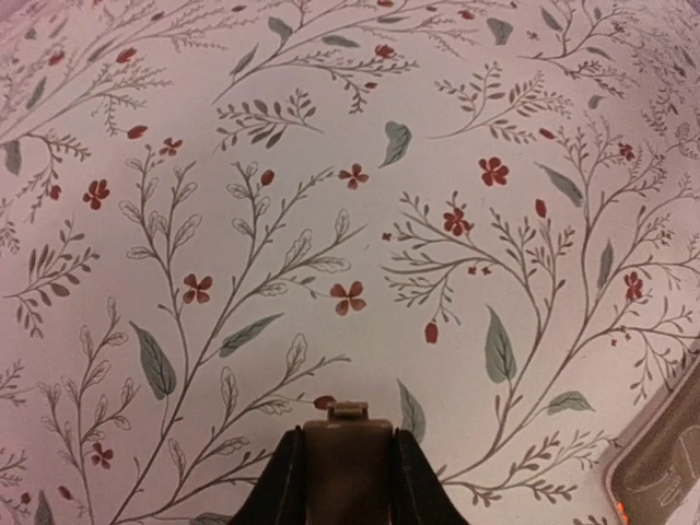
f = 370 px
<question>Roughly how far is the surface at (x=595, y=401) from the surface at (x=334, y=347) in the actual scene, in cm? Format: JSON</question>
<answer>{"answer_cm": 12.2}</answer>
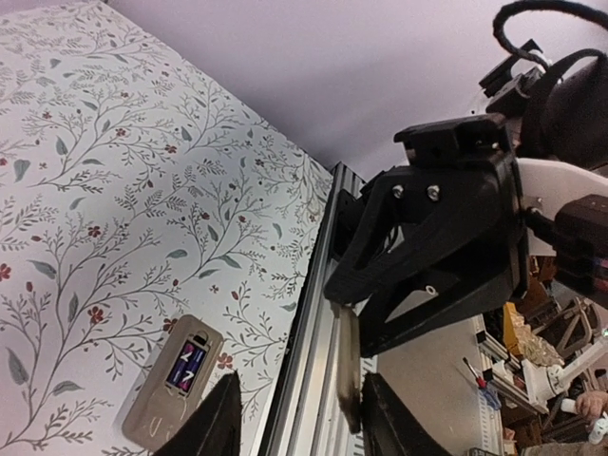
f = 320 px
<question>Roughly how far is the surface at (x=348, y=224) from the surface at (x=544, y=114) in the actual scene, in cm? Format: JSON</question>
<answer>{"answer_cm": 42.2}</answer>
